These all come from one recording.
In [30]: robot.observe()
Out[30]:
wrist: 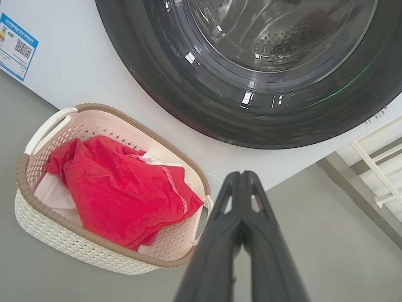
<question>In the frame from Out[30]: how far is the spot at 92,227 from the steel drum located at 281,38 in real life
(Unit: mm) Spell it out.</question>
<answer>Four hundred eight millimetres.</answer>
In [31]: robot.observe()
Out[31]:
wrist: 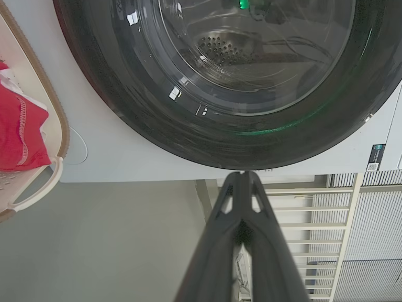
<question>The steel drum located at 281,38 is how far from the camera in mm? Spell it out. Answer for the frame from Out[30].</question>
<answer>Three hundred seventy millimetres.</answer>
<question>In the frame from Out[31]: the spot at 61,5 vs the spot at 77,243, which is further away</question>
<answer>The spot at 77,243.</answer>
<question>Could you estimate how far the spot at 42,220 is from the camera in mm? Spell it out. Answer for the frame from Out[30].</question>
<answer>Three hundred fifty-three millimetres.</answer>
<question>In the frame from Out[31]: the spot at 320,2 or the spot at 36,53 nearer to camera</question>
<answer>The spot at 320,2.</answer>
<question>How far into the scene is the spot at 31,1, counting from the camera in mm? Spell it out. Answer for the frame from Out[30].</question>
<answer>Four hundred six millimetres.</answer>
